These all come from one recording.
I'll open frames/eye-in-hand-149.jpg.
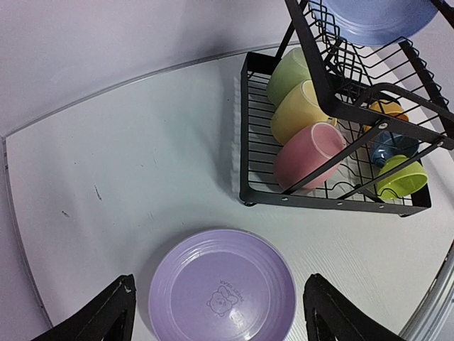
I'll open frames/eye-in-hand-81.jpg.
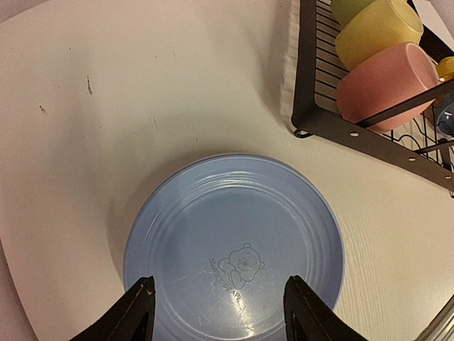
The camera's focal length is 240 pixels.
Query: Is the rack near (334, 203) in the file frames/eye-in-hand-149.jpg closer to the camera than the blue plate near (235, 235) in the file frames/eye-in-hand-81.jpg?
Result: no
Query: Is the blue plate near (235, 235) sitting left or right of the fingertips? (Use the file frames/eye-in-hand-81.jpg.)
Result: right
